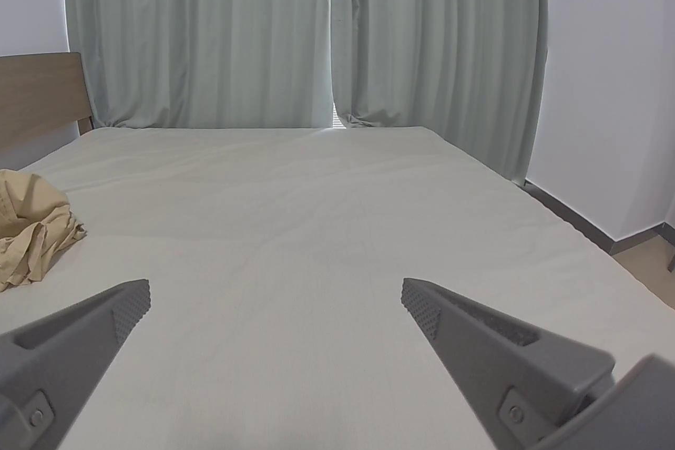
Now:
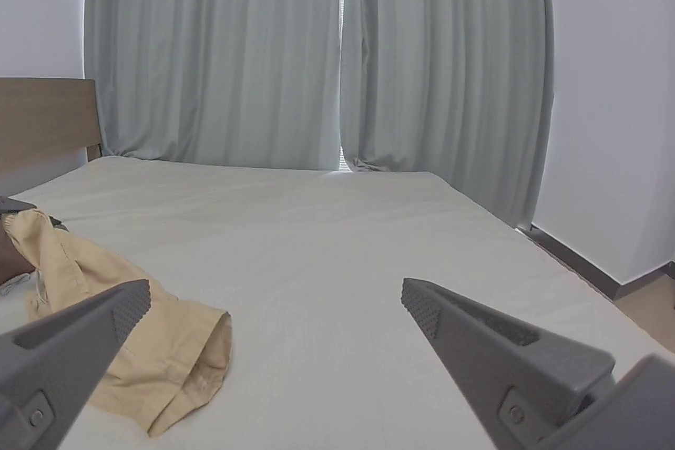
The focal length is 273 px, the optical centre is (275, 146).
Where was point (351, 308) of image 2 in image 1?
[350, 256]
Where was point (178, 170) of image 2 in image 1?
[171, 135]
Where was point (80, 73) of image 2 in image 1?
[65, 47]
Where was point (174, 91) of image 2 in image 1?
[162, 57]
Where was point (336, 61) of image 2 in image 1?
[326, 17]
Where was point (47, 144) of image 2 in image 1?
[37, 121]
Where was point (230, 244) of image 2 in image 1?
[226, 201]
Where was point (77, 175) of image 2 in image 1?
[70, 148]
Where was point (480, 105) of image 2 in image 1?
[473, 60]
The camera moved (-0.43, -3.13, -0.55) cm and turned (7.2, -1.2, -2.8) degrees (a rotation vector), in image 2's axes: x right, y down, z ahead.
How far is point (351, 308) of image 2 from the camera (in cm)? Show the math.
Same point in image 1: (350, 256)
Lens distortion: too large to triangulate
Depth ≈ 46.8 cm
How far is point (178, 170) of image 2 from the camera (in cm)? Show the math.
Same point in image 1: (171, 135)
Lens distortion: small
With the camera's turn undone = (171, 135) rotated by (-7.2, 1.2, 2.8) degrees = (177, 164)
Shift in y = 164 - 170 = -6 px, too small to triangulate
Depth ≈ 136.4 cm
